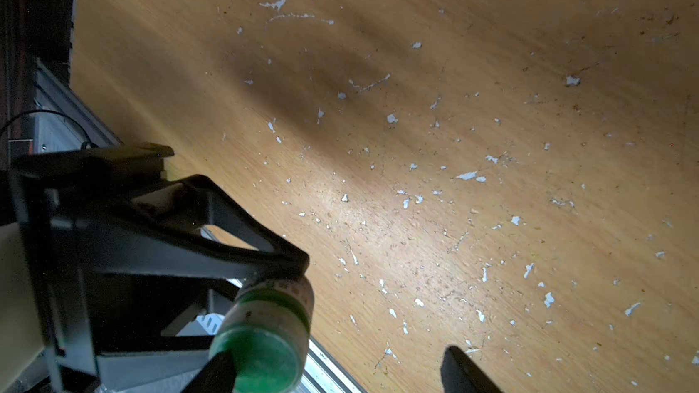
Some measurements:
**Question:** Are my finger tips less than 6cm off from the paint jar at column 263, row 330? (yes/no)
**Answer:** yes

